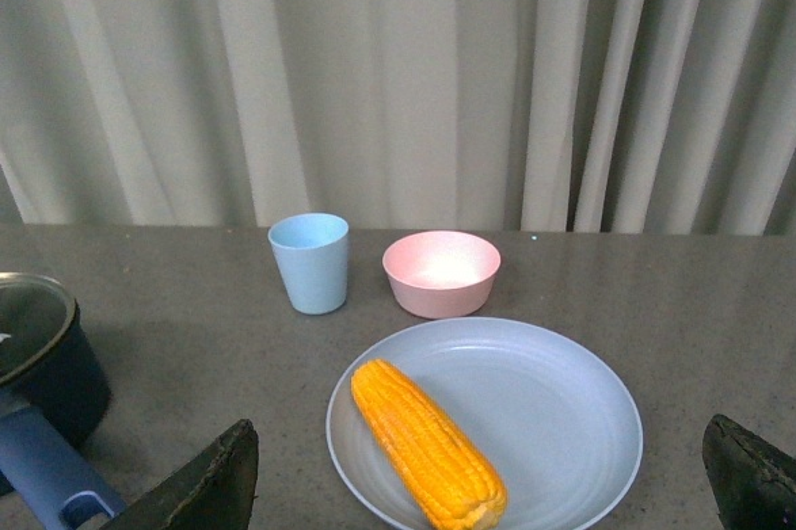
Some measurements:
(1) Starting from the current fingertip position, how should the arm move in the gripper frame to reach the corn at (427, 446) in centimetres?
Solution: left 1.3; down 17.5; forward 17.7
